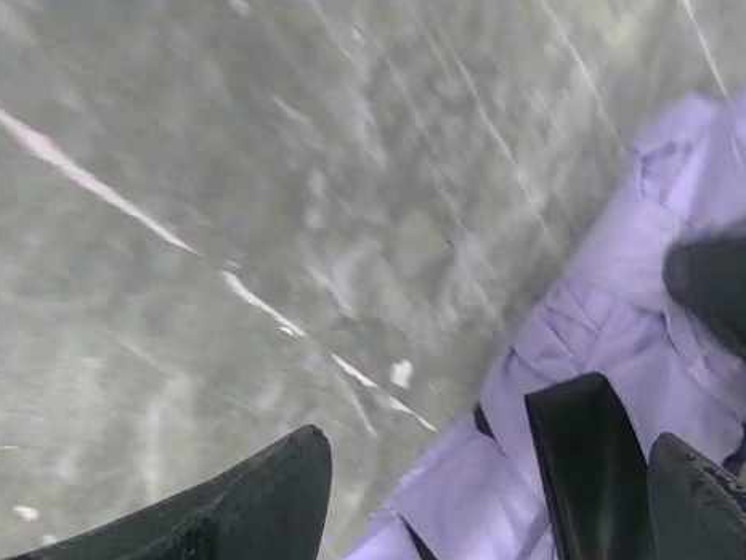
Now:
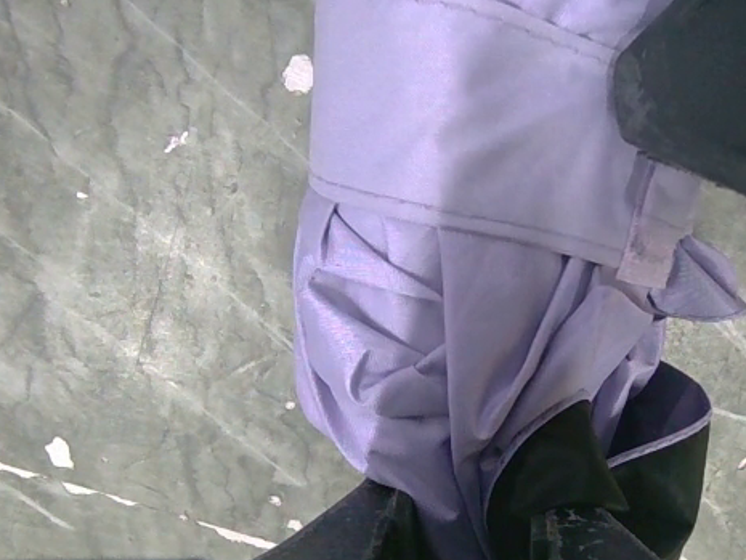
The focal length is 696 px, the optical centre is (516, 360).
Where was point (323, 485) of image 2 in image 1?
hidden
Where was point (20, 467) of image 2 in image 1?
[366, 376]
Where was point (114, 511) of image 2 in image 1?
[416, 431]
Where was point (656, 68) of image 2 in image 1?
moved
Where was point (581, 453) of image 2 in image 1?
moved
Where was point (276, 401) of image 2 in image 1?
hidden
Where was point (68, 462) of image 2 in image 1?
[403, 382]
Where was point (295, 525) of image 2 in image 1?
hidden
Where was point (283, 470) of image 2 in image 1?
hidden
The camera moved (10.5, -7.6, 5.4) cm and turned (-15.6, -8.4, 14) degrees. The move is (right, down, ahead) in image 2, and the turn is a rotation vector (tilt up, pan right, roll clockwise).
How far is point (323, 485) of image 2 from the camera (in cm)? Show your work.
Match in image 1: hidden, so can't triangulate
Estimated depth ≈ 18.0 cm
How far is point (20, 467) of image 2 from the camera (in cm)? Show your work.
Match in image 1: (366, 376)
Lens distortion: small
Without the rotation = (366, 376) rotated by (15.6, 8.4, -14) degrees = (452, 210)
Parallax in x = 452 − 20 = 432 px
Pixels from centre = 452 − 516 = -64 px
Depth = (focal length × move right − pixels from centre × move ahead) ÷ parallax = (696 × 10.5 − (-64) × 5.4) ÷ 432 = (7308 − (-345.6)) ÷ 432 = 7653.6 ÷ 432 = 17.7 cm
